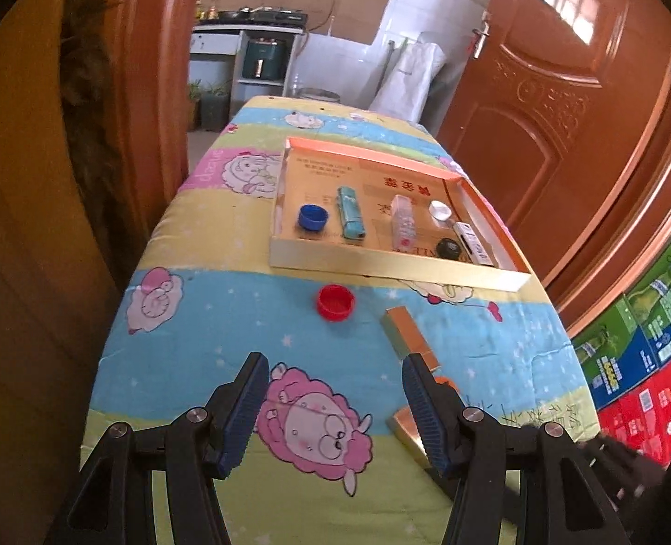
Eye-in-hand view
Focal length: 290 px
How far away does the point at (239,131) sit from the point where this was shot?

approximately 442 millimetres

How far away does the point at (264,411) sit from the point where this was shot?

approximately 163 millimetres

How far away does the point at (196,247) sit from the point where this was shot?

approximately 240 millimetres

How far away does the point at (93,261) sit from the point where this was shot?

approximately 172 millimetres

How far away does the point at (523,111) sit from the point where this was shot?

approximately 636 millimetres

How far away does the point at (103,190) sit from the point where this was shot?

approximately 171 millimetres

